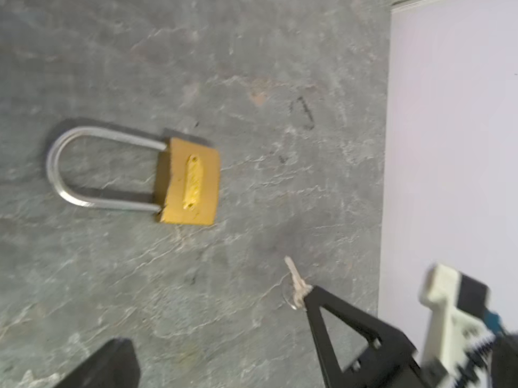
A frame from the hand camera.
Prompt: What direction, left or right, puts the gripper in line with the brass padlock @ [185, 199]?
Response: Left

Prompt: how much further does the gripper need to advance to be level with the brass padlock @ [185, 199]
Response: 158 mm

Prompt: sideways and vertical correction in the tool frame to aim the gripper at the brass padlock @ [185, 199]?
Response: Left by 85 mm, then down by 54 mm

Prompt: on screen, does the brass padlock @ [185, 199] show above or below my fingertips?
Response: Above

